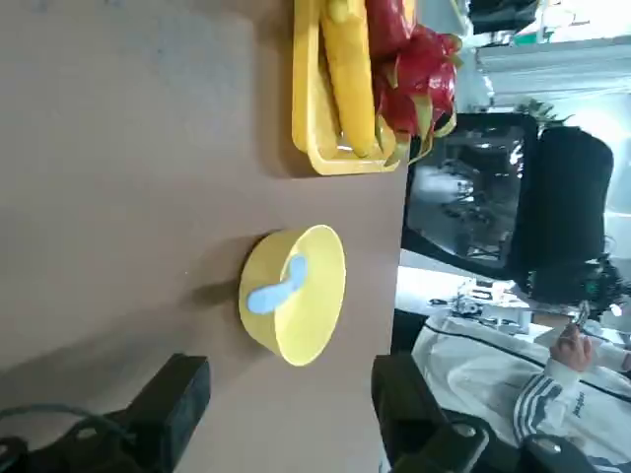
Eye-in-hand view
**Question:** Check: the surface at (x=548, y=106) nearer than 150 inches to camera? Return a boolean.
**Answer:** false

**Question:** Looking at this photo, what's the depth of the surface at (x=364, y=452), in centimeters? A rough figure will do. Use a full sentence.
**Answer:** Looking through the camera, the surface at (x=364, y=452) is about 67 centimeters away.

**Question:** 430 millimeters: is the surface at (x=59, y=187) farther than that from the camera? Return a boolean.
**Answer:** false

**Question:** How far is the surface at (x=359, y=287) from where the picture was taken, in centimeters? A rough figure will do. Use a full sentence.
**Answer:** Measured from the camera, the surface at (x=359, y=287) is 54 centimeters away.

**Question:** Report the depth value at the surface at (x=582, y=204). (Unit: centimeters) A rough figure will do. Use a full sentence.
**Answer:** Measured from the camera, the surface at (x=582, y=204) is 101 centimeters away.

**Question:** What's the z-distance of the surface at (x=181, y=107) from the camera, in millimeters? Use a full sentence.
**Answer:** The distance between the lens and the surface at (x=181, y=107) is 237 millimeters.

